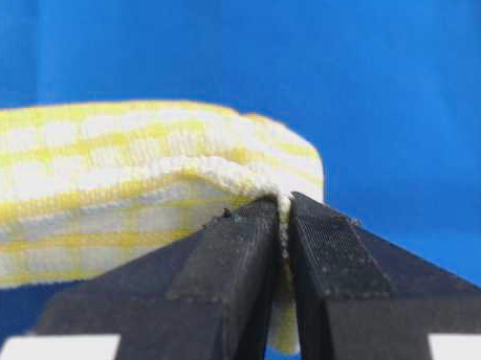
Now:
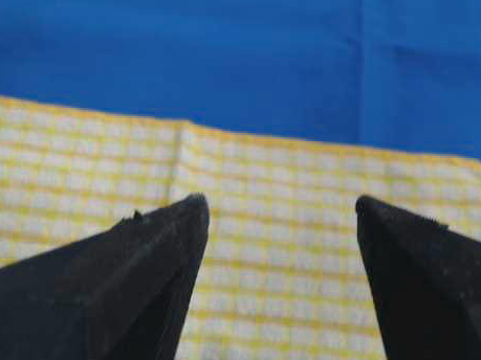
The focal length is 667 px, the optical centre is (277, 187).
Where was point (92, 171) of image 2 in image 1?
out of view
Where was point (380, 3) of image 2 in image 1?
out of view
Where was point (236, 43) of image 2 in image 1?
out of view
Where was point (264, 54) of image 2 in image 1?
out of view
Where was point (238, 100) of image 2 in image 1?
out of view
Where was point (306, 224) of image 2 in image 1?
out of view
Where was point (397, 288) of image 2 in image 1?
on the gripper
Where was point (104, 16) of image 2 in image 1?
out of view
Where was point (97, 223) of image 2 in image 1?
out of view
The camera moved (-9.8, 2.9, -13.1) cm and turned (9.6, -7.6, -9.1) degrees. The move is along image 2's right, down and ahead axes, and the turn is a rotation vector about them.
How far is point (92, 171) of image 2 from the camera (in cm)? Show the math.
Match in image 1: out of view, so can't triangulate
Estimated depth ≈ 34.5 cm
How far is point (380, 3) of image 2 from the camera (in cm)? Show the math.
Match in image 1: out of view, so can't triangulate
Estimated depth ≈ 45.1 cm
